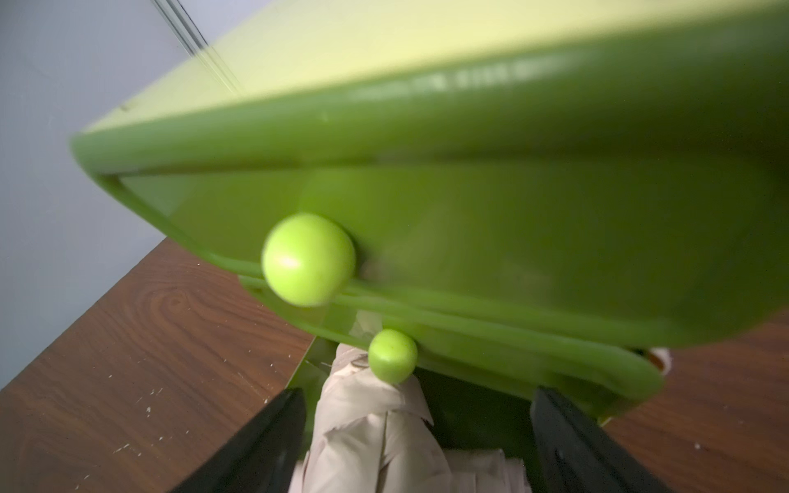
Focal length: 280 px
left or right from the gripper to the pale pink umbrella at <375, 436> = left
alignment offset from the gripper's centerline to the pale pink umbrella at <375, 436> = left 16 millimeters, then down 57 millimeters
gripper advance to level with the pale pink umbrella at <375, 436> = 24 millimeters
